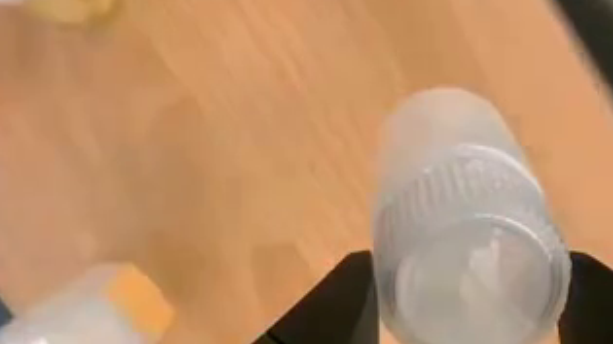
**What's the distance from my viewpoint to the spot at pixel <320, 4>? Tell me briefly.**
I'd estimate 20.3 cm.

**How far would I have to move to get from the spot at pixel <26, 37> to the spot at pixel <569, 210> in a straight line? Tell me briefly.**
~17.8 cm

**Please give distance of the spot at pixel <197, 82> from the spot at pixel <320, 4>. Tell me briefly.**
4.5 cm or so.

